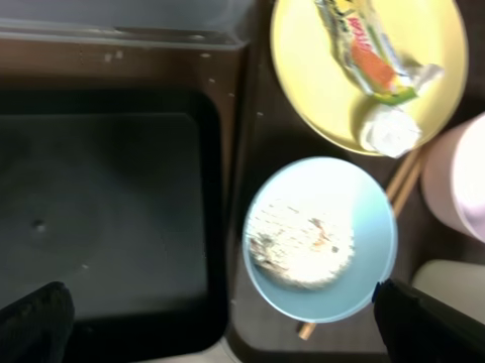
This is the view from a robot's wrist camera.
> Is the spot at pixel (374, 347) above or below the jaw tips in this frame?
below
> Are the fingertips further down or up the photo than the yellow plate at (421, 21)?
down
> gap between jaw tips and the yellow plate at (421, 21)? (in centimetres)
33.1
